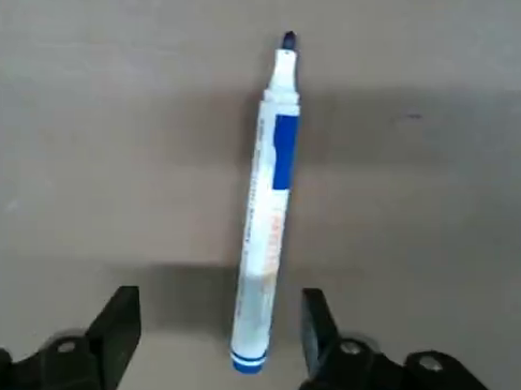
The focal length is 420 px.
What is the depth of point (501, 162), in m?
0.166
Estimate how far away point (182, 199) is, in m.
0.171
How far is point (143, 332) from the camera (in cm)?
18.1
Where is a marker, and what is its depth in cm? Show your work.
Position in the image: (265, 218)
Endpoints: (247, 373), (289, 33)
Span in pixels = sqrt((289 - 247)^2 + (373 - 33)^2) = 343 px
Actual span: about 13.8 cm
Distance from the camera = focal length * actual span / span in pixels = 420 * 13.8 / 343 = 16.9 cm
